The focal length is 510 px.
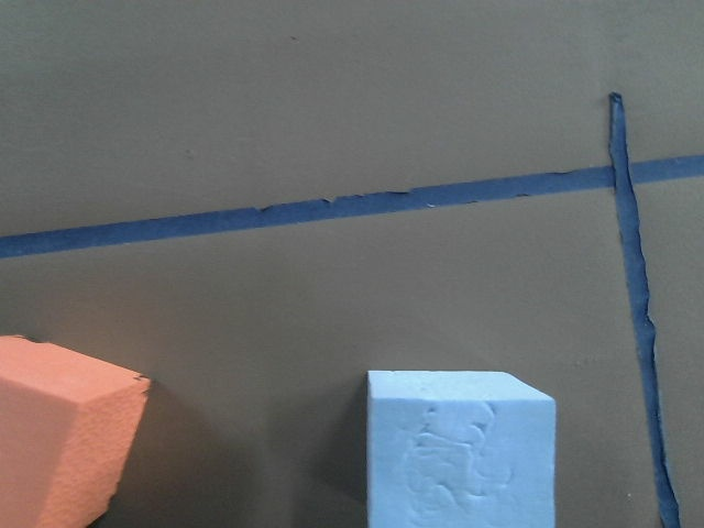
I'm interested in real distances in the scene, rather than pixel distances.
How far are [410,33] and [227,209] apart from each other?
0.12 metres

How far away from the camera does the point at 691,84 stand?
0.23m

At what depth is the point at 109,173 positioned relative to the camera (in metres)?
0.23

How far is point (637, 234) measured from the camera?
0.23 m

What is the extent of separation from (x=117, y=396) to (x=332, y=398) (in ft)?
0.28

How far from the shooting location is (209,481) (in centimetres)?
21.9

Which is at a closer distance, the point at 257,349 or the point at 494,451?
the point at 494,451

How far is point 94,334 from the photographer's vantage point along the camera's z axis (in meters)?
0.22

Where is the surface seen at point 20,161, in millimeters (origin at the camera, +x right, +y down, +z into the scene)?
(-148, -47, 227)

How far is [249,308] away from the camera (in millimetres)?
224

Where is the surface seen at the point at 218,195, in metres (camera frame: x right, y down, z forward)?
(-0.060, -0.032, 0.227)

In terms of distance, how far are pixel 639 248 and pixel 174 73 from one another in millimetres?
222

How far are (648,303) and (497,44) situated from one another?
133mm

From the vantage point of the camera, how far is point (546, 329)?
8.83 inches

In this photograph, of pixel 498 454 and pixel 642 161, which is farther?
pixel 642 161

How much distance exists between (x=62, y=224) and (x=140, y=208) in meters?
0.04

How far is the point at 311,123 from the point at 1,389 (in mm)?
155

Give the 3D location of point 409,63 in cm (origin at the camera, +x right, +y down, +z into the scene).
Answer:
(2.6, -9.2, 23.1)

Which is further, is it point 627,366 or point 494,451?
point 627,366

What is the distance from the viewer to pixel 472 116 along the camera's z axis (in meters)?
0.23

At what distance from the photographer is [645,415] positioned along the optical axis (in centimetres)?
22.2
